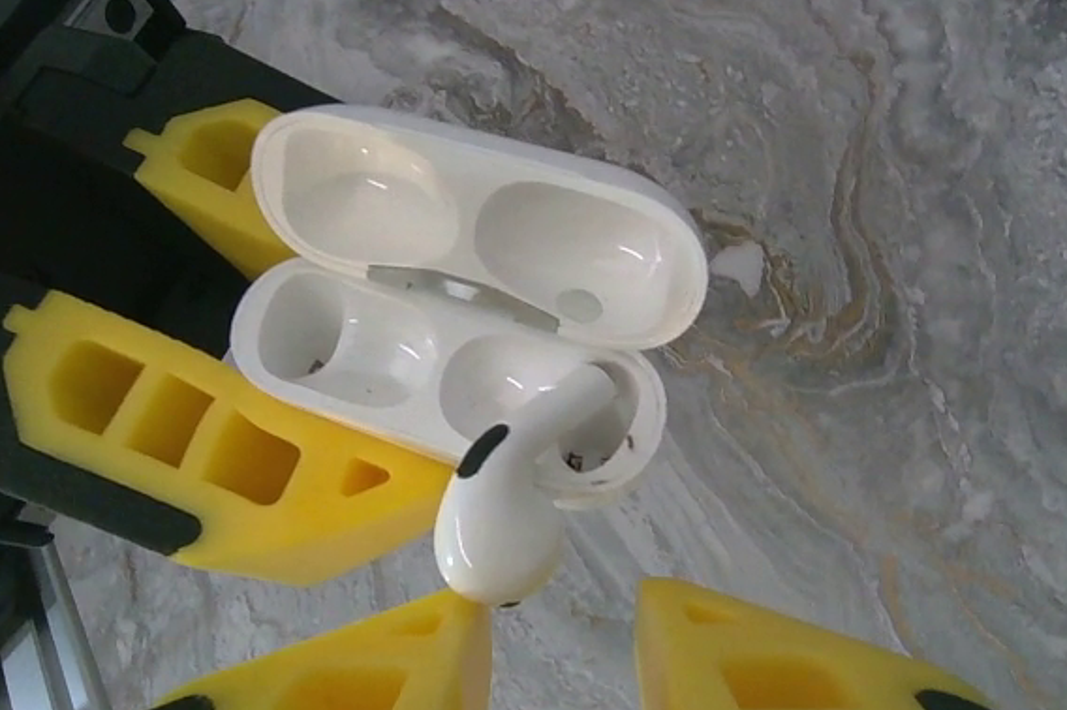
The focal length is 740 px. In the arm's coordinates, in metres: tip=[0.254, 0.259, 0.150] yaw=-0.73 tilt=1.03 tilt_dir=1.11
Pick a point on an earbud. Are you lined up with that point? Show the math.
Earbud: pixel (500, 528)
Spot straight below the gripper: (563, 617)
Gap right in the picture: about -0.002 m
Gap up in the picture: about 0.008 m
Picture right, in the arm's axes = (cos(yaw), sin(yaw)) = (cos(-0.73), sin(-0.73)) = (0.745, -0.667)
Picture up, in the arm's axes = (-sin(yaw), cos(yaw)) = (0.667, 0.745)
Move = gap right * picture right + gap up * picture up = -0.002 * (0.745, -0.667) + 0.008 * (0.667, 0.745) = (0.004, 0.007) m
New position = tip + move = (0.254, 0.259) + (0.004, 0.007) = (0.258, 0.266) m
Distance to move = sqrt(0.004^2 + 0.007^2) = 0.008 m
Lined up (within 0.02 m)? 0.008 < 0.02, so yes
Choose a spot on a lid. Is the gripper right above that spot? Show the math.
Lid: pixel (367, 188)
Spot straight below the gripper: (563, 617)
Gap right in the picture: about -0.012 m
Gap up in the picture: about 0.048 m
Picture right, in the arm's axes = (cos(yaw), sin(yaw)) = (cos(-0.73), sin(-0.73)) = (0.745, -0.667)
Picture up, in the arm's axes = (-sin(yaw), cos(yaw)) = (0.667, 0.745)
Move = gap right * picture right + gap up * picture up = -0.012 * (0.745, -0.667) + 0.048 * (0.667, 0.745) = (0.023, 0.044) m
New position = tip + move = (0.254, 0.259) + (0.023, 0.044) = (0.277, 0.303) m
Distance to move = sqrt(0.023^2 + 0.044^2) = 0.050 m
Lined up (within 0.02 m)? 0.050 >= 0.02, so no
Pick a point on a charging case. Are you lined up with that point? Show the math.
Charging case: pixel (474, 265)
Spot straight below the gripper: (563, 617)
Gap right in the picture: about -0.001 m
Gap up in the picture: about 0.039 m
Picture right, in the arm's axes = (cos(yaw), sin(yaw)) = (cos(-0.73), sin(-0.73)) = (0.745, -0.667)
Picture up, in the arm's axes = (-sin(yaw), cos(yaw)) = (0.667, 0.745)
Move = gap right * picture right + gap up * picture up = -0.001 * (0.745, -0.667) + 0.039 * (0.667, 0.745) = (0.025, 0.030) m
New position = tip + move = (0.254, 0.259) + (0.025, 0.030) = (0.279, 0.289) m
Distance to move = sqrt(0.025^2 + 0.030^2) = 0.039 m
Lined up (within 0.02 m)? 0.039 >= 0.02, so no
